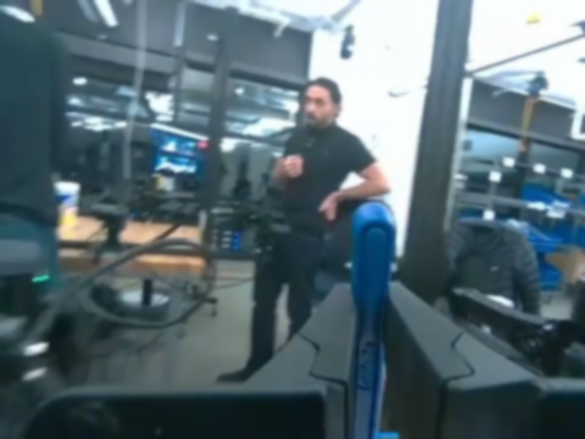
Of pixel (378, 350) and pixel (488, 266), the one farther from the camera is pixel (488, 266).
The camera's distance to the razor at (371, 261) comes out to 0.1 meters.
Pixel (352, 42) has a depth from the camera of 4.4 meters.
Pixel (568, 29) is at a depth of 2.4 meters.
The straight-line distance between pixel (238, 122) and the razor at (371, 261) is 4.7 meters.
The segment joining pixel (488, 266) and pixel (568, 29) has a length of 1.7 meters.
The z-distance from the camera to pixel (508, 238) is 1.8 meters.
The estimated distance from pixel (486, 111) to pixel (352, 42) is 2.0 meters.
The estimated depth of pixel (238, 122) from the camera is 4.6 meters.
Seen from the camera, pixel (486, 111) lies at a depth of 4.9 meters.
